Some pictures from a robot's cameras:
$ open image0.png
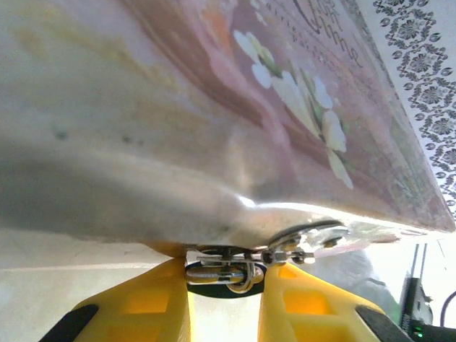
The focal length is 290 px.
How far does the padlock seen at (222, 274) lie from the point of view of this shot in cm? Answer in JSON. {"estimate_cm": 7.7}
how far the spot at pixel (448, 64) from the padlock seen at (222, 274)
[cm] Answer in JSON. {"estimate_cm": 57.3}
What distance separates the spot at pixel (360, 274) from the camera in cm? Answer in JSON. {"estimate_cm": 30.1}
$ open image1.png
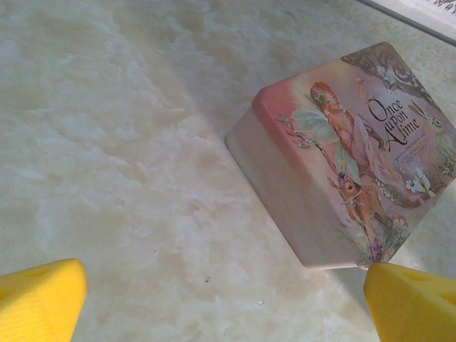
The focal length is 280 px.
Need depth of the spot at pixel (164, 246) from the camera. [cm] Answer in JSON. {"estimate_cm": 24.8}
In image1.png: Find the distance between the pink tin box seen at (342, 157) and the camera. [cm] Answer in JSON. {"estimate_cm": 24.8}
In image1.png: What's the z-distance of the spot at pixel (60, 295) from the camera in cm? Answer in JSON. {"estimate_cm": 8.1}
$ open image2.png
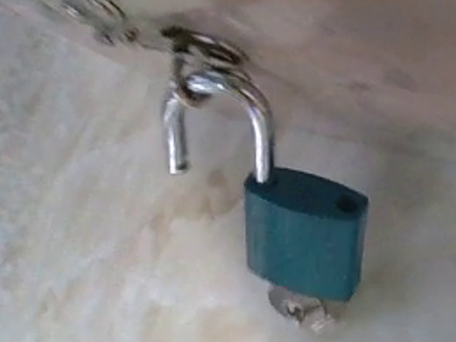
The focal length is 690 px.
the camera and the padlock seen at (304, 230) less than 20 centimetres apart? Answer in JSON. {"estimate": true}
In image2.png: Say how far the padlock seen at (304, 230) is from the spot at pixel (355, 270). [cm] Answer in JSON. {"estimate_cm": 1.6}
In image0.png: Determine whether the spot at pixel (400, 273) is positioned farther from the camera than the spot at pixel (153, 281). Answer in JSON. {"estimate": true}
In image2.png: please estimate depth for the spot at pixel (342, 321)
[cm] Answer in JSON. {"estimate_cm": 15.0}
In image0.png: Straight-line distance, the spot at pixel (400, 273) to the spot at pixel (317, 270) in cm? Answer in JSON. {"estimate_cm": 22.1}
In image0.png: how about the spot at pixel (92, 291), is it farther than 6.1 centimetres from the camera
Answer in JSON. {"estimate": true}
